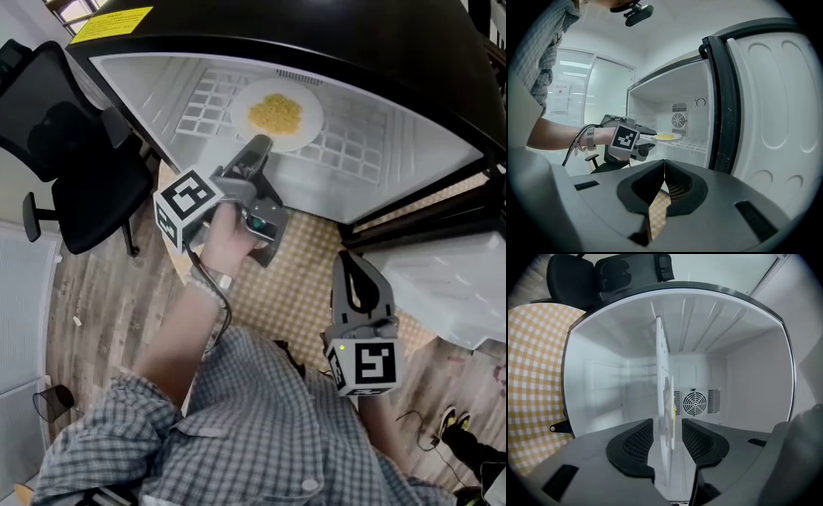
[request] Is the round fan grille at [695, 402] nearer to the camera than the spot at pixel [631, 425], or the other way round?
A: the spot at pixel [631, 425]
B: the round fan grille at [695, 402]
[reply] A
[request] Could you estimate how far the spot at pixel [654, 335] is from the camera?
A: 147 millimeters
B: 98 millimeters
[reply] A
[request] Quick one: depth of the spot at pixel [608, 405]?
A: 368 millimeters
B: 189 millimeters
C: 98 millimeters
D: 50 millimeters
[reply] B
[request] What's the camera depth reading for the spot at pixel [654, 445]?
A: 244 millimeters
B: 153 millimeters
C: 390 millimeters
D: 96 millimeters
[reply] A
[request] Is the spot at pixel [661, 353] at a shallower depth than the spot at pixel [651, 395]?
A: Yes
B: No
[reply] A
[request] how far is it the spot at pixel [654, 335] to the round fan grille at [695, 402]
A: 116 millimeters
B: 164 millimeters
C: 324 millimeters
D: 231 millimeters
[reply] D
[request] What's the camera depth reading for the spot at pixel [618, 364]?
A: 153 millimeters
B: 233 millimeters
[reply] B
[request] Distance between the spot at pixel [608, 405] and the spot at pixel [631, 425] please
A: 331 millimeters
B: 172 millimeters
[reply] B
